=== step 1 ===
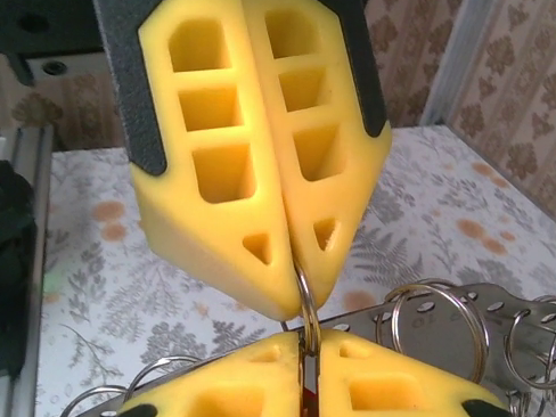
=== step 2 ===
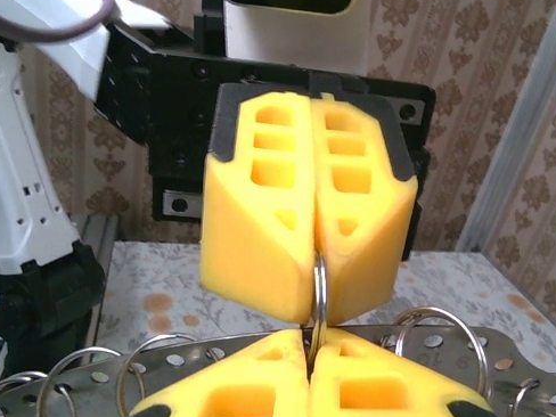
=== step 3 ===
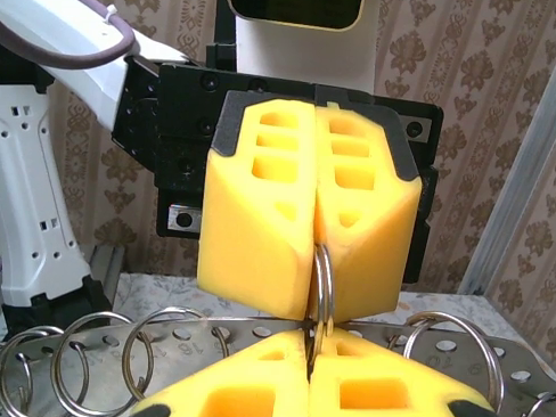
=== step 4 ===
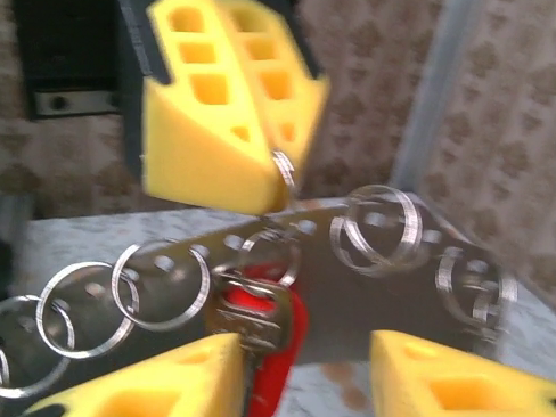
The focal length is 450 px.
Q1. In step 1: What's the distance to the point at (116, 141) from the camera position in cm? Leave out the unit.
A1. 75.0

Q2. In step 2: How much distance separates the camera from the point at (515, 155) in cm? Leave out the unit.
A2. 85.9

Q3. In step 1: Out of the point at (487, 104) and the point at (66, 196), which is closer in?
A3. point at (66, 196)

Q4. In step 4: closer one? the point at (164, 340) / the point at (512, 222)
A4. point at (164, 340)

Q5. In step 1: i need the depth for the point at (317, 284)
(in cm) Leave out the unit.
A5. 8.4

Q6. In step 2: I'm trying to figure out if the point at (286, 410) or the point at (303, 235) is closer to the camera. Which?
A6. point at (286, 410)

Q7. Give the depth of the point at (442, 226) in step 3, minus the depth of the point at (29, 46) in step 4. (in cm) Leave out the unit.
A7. 76.6

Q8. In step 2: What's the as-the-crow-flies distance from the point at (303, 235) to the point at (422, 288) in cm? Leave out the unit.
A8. 72.0

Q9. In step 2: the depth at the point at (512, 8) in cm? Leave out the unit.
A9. 73.1

